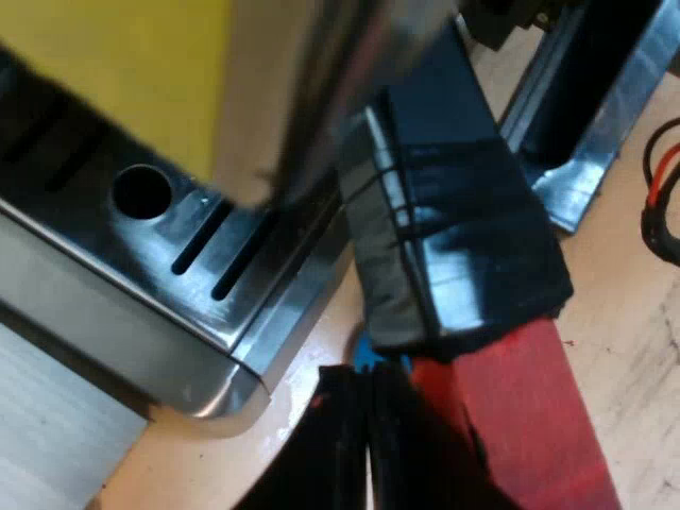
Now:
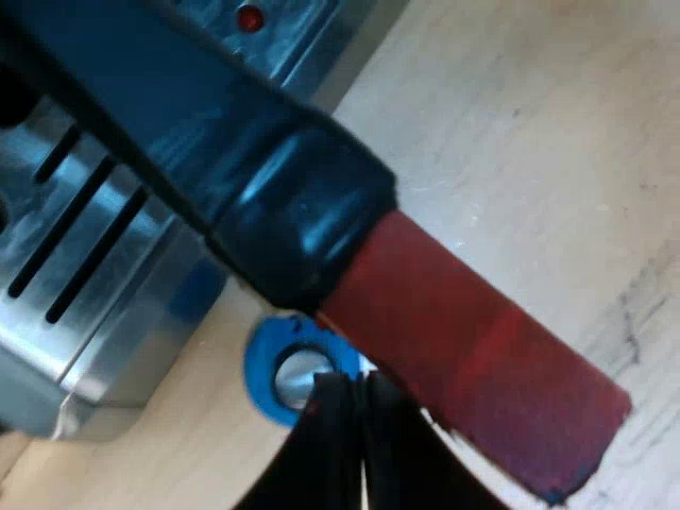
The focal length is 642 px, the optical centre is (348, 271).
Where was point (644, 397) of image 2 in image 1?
out of view
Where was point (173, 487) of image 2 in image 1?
hidden
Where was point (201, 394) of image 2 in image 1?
hidden
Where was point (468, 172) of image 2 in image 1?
hidden
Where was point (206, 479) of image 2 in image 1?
hidden
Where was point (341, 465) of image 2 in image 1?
on the gripper
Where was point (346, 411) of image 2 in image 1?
on the gripper
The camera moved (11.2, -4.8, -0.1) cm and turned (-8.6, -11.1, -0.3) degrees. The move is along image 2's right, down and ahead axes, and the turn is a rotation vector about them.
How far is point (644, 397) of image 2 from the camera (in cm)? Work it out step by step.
Same point in image 1: out of view, so can't triangulate
Estimated depth ≈ 29.6 cm
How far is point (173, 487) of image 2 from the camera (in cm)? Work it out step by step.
Same point in image 1: hidden, so can't triangulate
Estimated depth ≈ 27.1 cm
